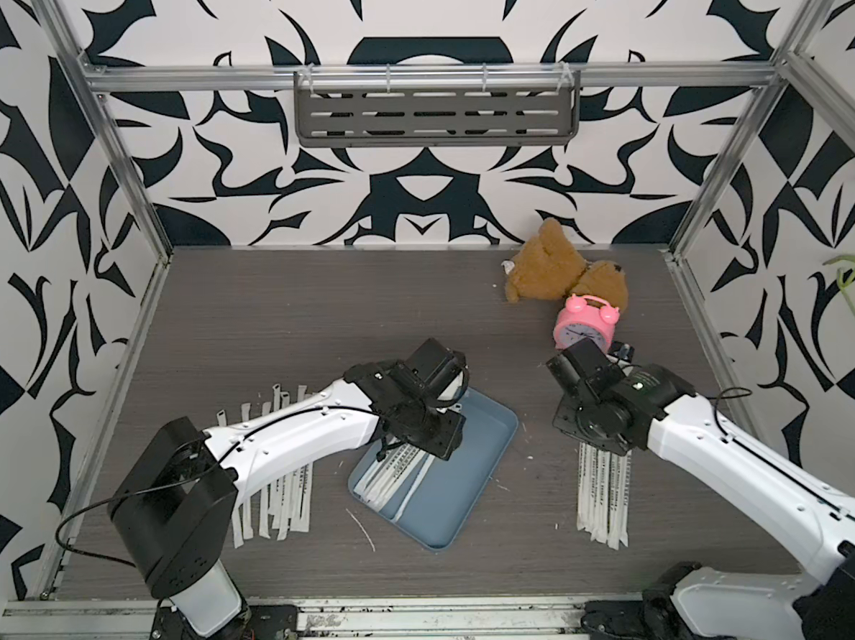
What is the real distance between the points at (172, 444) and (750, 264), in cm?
105.4
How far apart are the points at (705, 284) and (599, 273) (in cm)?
31.0
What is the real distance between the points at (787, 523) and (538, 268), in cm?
67.0
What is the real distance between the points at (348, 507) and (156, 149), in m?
0.768
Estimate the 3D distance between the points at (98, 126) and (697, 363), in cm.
121.7
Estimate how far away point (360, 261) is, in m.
1.255
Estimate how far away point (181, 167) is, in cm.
111.0
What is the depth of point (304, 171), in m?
1.123
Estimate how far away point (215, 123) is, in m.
1.025
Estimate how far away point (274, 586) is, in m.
0.805
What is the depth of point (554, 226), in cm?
110.5
